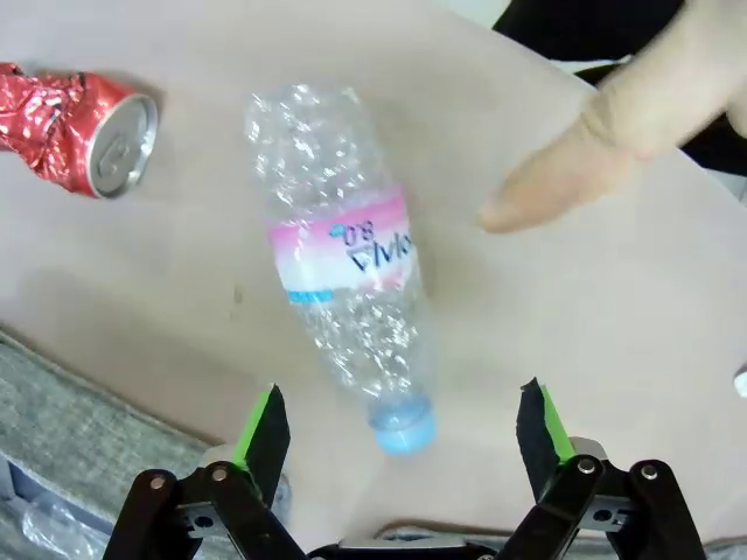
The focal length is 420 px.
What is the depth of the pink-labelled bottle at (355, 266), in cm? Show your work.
True size: about 5.5 cm
Edge pixels: (281, 284), (415, 253)
Apparent size = sqrt((415 - 281)^2 + (284 - 253)^2) = 138 px
Depth = focal length * true size / apparent size = 420 * 5.5 / 138 = 16.7 cm
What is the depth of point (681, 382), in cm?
23.1
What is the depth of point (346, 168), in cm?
14.7
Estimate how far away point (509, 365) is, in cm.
22.3
